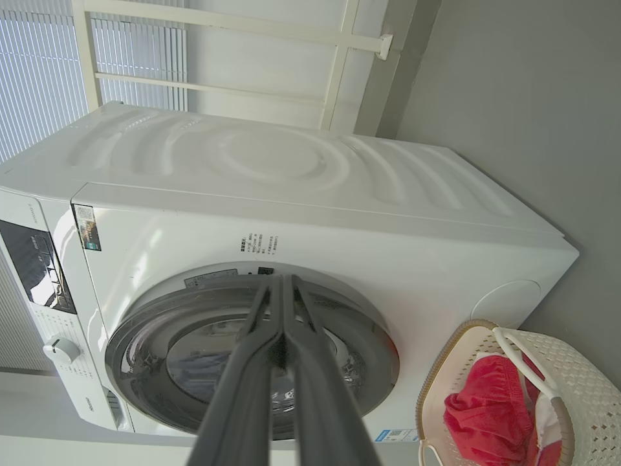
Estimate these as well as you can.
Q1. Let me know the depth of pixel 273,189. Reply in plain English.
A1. The depth of pixel 273,189 is 0.469 m.

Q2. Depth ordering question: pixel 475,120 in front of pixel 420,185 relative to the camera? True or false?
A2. false

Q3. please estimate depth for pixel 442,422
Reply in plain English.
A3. The camera is separated from pixel 442,422 by 0.589 m.

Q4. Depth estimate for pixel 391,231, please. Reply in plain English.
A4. Relative to the camera, pixel 391,231 sits at a depth of 0.432 m.

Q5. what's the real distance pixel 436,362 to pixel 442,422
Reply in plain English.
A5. A straight line from pixel 436,362 to pixel 442,422 would be 0.130 m long.

